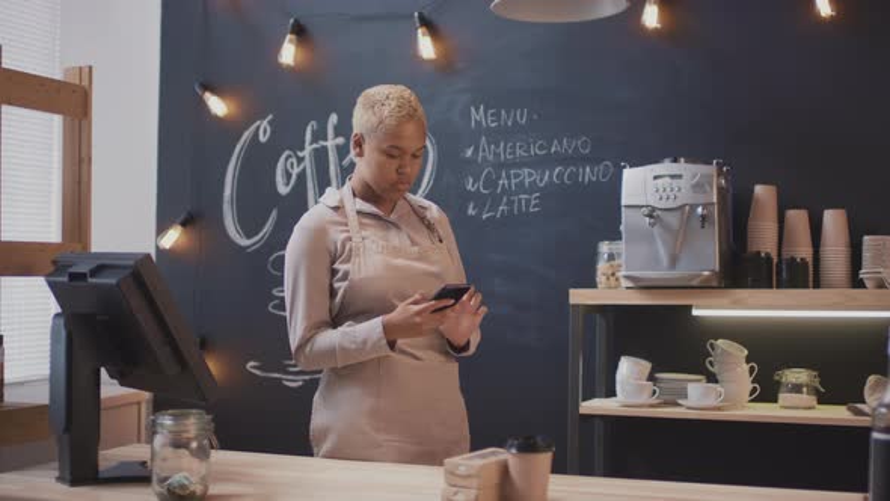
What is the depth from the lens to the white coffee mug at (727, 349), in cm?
349.8
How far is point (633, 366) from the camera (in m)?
3.555
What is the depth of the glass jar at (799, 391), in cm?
342.4
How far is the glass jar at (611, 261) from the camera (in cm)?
363.9
